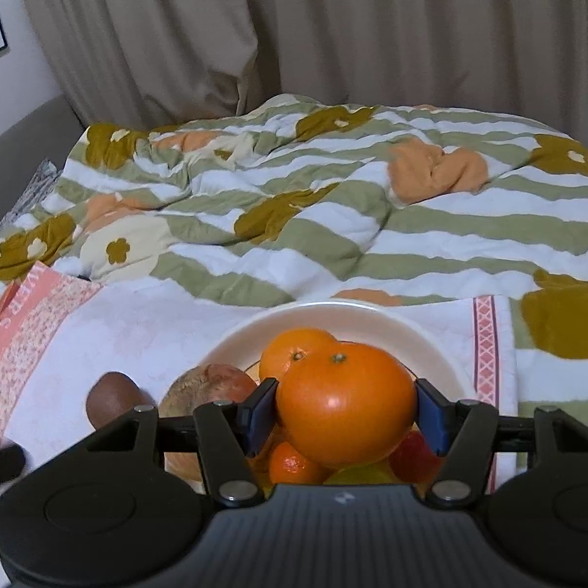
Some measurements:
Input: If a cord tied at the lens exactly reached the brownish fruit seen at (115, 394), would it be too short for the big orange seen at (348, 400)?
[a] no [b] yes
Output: a
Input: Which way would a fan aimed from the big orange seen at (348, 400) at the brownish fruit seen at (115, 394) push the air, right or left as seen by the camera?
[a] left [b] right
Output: a
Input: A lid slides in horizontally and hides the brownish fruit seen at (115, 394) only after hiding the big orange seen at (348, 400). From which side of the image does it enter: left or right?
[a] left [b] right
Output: b
